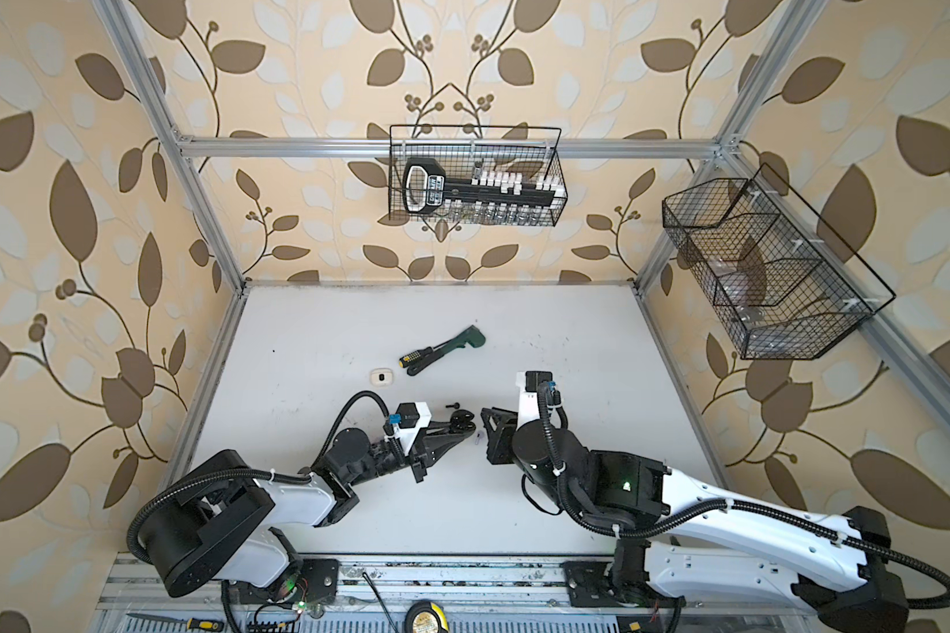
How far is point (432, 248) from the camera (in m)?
1.166
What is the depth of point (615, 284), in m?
1.241
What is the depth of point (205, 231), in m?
1.098
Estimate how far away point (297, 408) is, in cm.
97.4
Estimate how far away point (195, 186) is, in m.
1.001
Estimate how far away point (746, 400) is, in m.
0.883
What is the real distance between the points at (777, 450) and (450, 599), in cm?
67.8
